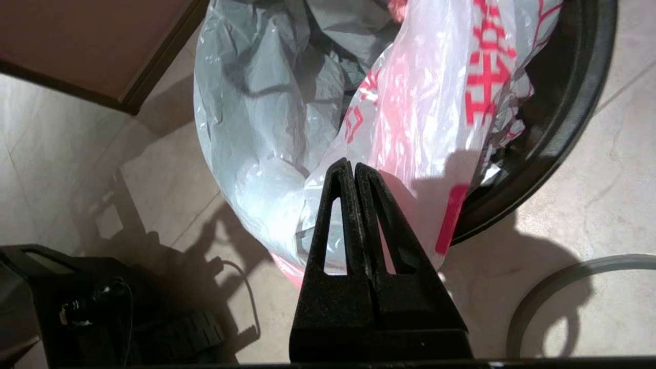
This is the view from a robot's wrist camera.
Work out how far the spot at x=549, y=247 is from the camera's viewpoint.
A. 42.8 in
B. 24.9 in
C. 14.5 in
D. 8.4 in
C. 14.5 in
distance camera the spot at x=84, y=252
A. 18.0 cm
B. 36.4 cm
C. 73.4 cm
C. 73.4 cm
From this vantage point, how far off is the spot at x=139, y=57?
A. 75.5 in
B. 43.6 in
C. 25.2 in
C. 25.2 in
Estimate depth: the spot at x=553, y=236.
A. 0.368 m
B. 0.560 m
A. 0.368 m
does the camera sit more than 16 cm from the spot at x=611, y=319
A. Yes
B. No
A. Yes
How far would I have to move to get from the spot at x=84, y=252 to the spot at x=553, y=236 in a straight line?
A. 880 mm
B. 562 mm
A. 880 mm
